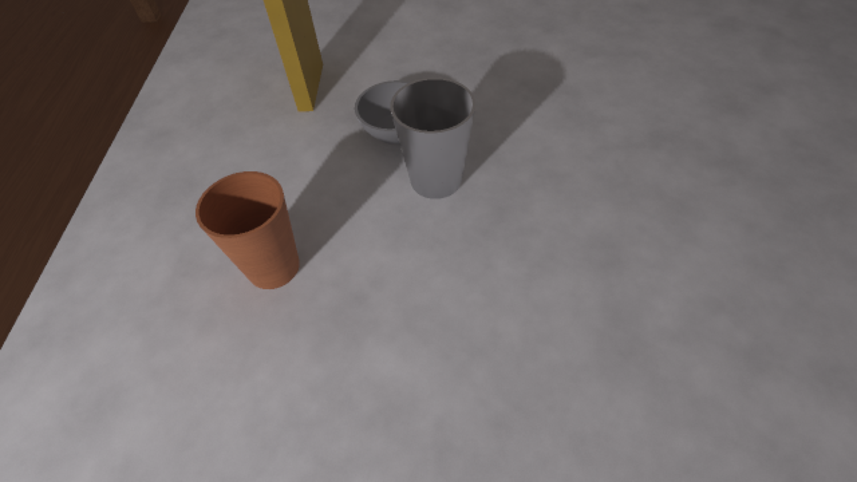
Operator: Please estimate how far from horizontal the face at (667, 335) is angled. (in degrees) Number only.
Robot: 0
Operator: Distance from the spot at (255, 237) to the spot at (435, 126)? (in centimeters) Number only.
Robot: 23.1
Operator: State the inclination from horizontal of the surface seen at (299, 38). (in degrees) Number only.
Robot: 89
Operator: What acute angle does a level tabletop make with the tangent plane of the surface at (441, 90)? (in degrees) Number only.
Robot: 83
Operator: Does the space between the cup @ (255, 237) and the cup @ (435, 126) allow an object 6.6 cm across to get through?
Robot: Yes
